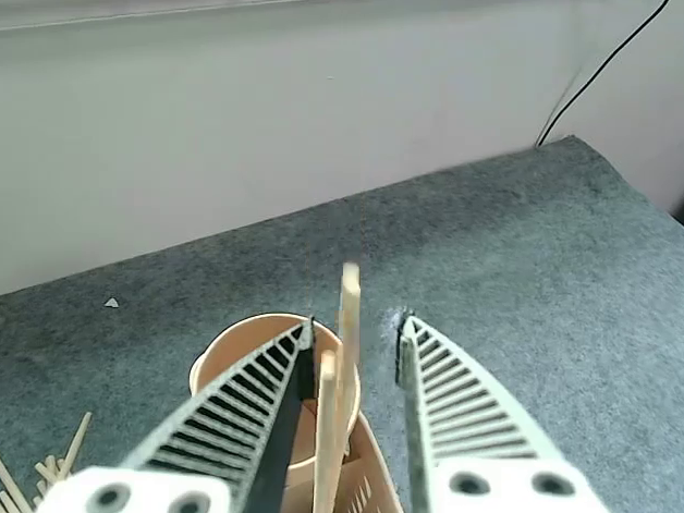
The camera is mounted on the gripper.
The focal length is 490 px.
- How much distance lies between the spot at (364, 86) and the pale wall at (321, 117), point to point (centimetres)? No need to be exact. Number only.
= 5
- How much distance lies between the spot at (81, 415) and the spot at (62, 256), point to point (centimetres)? No need to be exact. Number only.
= 15
- How much distance lies between the spot at (186, 442) and the spot at (291, 273), point to point (centimetres)? No need to be exact. Number only.
= 41
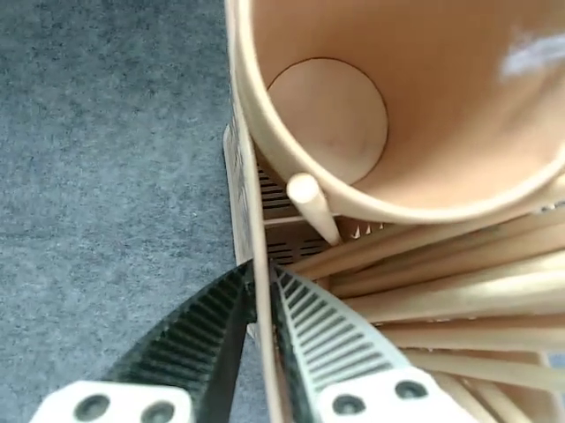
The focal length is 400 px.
- How much distance lies between the spot at (365, 396) and the spot at (45, 96), point to point (centimetres)? No need to be exact. Number only.
= 27
- How much distance lies between the spot at (327, 359) and the spot at (156, 337), point to point (centimetres)? No need to be exact. Number only.
= 4
- How much distance lies between the spot at (24, 163) and the spot at (219, 90), point to point (centimetres)? No need to be exact. Number only.
= 13
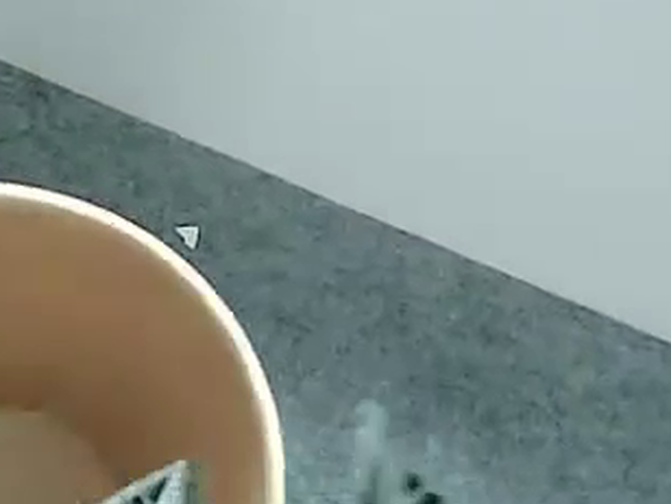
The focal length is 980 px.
- How much distance lies between the spot at (319, 138) and the spot at (68, 134), point to point (centimetres)? No need to be exact. Number only.
= 11
- How much distance lies between the spot at (454, 114) and the spot at (456, 186), point to point (centimetres)? No need to be exact. Number only.
= 4
- How much distance lies between the spot at (602, 204) and the spot at (523, 367), point to point (centimetres)? No need to be exact. Number only.
= 7
